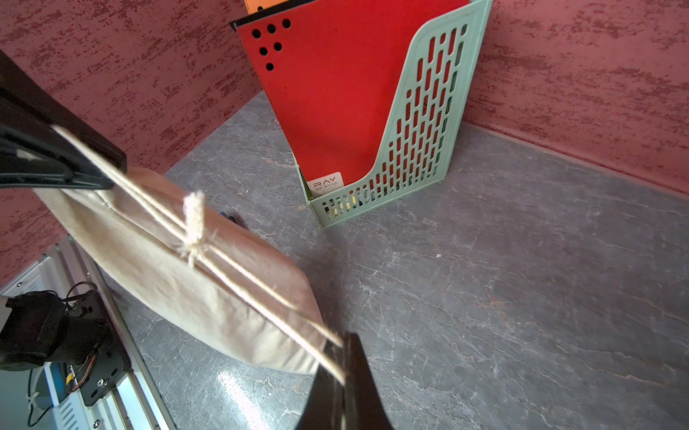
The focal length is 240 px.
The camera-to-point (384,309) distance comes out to 37.3cm.
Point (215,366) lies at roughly 37.9cm from the camera.
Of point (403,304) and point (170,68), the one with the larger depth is point (170,68).
